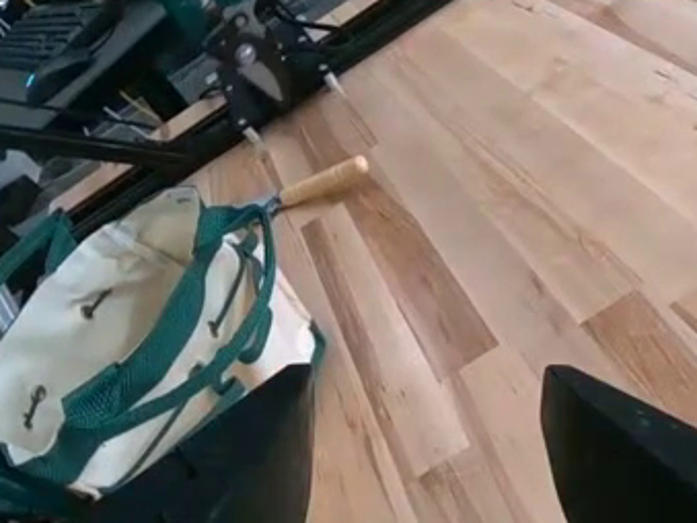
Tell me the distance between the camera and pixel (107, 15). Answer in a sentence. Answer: It's about 118.8 centimeters away.
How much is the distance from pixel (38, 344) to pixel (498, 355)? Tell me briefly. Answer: About 27.9 centimeters apart.
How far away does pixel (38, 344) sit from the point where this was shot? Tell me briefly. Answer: Maybe 40.8 centimeters.
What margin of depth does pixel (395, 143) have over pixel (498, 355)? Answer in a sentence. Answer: Depth difference is 21.0 centimeters.
